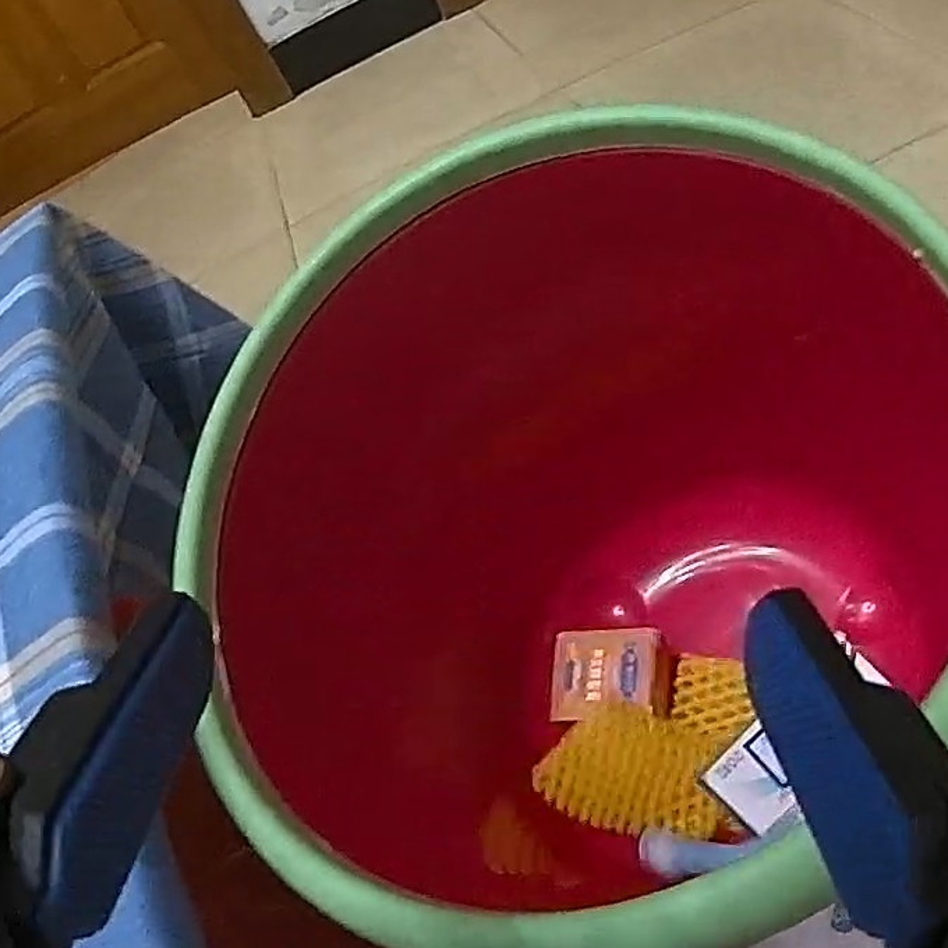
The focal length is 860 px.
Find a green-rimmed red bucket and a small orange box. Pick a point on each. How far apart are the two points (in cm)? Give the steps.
Green-rimmed red bucket: pixel (661, 368), depth ≈ 34.2 cm
Small orange box: pixel (598, 664), depth ≈ 37.7 cm
Offset across the image ≈ 13.7 cm
Depth offset = 37.7 − 34.2 = 3.5 cm
Straight-line distance = √(offset across the image² + depth offset²) = √(13.7² + 3.5²) = 14.1 cm
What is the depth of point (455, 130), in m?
1.38
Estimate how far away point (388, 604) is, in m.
0.33
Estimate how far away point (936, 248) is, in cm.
18.9
